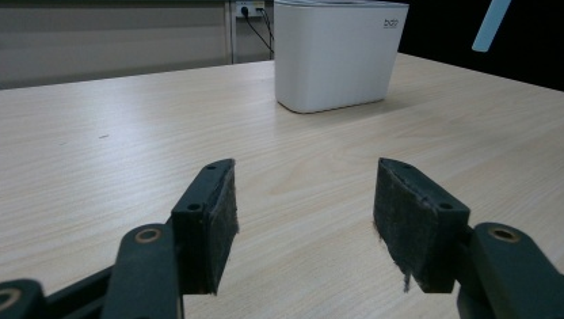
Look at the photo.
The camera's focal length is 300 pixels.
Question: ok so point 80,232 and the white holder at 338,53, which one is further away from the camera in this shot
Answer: white holder at 338,53

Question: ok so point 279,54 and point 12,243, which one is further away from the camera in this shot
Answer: point 279,54

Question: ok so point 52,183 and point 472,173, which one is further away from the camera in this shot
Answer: point 472,173

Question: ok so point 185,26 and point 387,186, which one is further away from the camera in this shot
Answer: point 185,26

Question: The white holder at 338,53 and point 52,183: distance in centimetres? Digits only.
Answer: 27.7

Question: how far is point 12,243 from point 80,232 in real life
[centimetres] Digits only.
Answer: 3.3

